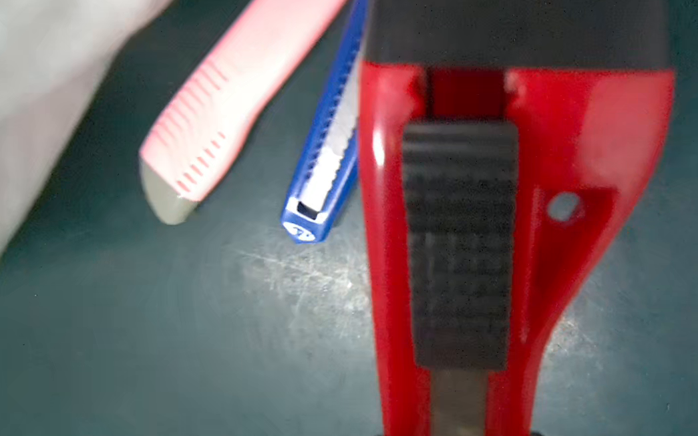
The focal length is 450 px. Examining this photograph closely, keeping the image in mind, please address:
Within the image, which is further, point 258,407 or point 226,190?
point 258,407

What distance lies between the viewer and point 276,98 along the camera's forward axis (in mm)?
218

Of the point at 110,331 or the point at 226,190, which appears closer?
the point at 226,190

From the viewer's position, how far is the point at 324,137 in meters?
0.205

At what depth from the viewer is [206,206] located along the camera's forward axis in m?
0.242

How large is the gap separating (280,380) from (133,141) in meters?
0.134

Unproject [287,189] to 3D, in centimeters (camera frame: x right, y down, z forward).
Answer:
(-2.7, -1.3, 22.7)

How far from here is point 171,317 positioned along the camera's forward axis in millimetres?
264

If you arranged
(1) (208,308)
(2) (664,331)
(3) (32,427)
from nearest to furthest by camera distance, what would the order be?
(2) (664,331) < (1) (208,308) < (3) (32,427)

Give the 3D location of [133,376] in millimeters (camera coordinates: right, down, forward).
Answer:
(-115, 82, 280)

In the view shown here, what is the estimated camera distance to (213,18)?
0.217m

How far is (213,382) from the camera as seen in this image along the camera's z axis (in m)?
0.267

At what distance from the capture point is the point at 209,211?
9.54 inches

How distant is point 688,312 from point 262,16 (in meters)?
0.229

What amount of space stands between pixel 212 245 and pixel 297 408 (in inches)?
3.68

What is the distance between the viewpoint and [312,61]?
0.685 feet

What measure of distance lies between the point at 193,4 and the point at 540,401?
0.242 m

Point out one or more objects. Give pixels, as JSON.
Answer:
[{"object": "red art knife", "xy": [461, 231]}]
